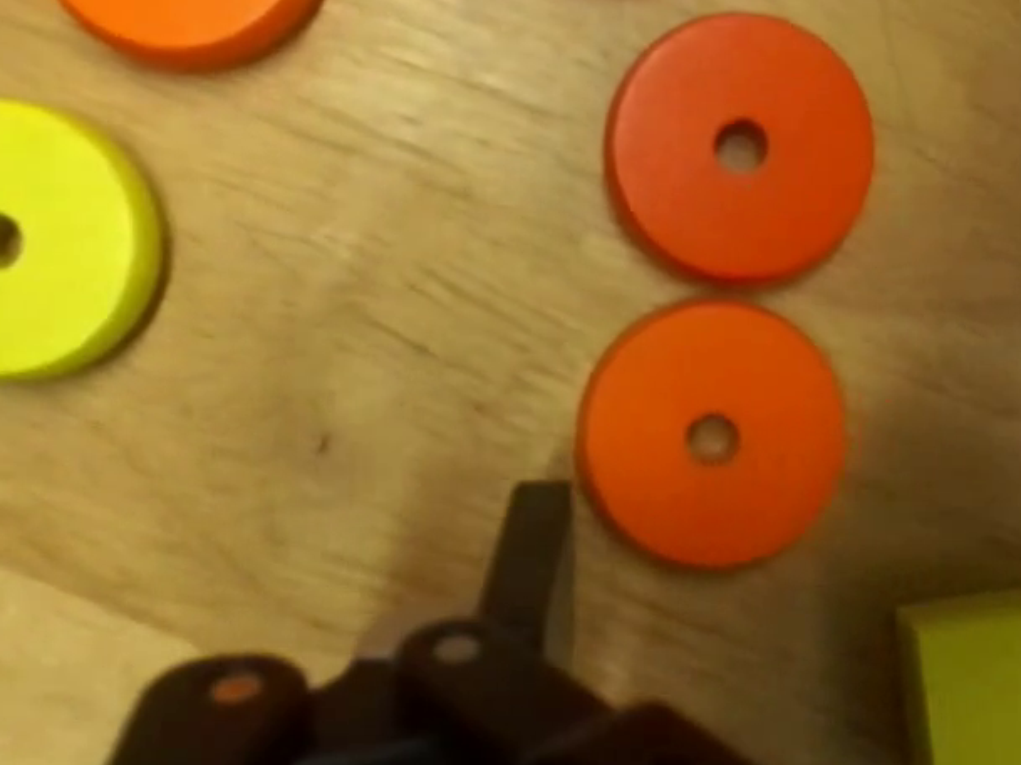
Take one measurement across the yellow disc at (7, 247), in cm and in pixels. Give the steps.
Real size: about 3.5 cm
Endpoints: (0, 376), (15, 103)
Size in the image = sqrt((15 - 0)^2 + (376 - 103)^2) = 273 px
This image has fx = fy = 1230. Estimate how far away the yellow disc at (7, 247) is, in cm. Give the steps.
Distance from the camera = focal length * real size / size in the image = 1230 * 3.5 / 273 = 15.8 cm
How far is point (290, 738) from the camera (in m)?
0.103
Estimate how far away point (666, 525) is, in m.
0.165
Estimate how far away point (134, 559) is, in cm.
17.0
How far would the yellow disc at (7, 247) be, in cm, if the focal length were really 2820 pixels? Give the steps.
Distance from the camera = focal length * real size / size in the image = 2820 * 3.5 / 273 = 36.2 cm
